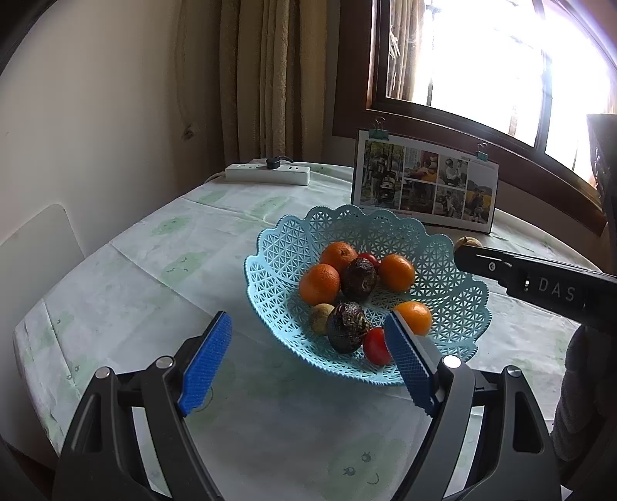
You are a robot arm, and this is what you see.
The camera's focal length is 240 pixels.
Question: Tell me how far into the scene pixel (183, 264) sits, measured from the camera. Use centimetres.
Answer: 25.9cm

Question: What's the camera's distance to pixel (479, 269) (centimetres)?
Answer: 12.6cm

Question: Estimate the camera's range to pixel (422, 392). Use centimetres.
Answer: 6.6cm

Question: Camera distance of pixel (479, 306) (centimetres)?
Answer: 15.8cm

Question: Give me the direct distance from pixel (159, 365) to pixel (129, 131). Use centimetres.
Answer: 70.2cm

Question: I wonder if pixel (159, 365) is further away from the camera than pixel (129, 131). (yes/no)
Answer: No

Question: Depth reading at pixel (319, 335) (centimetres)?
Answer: 18.2cm

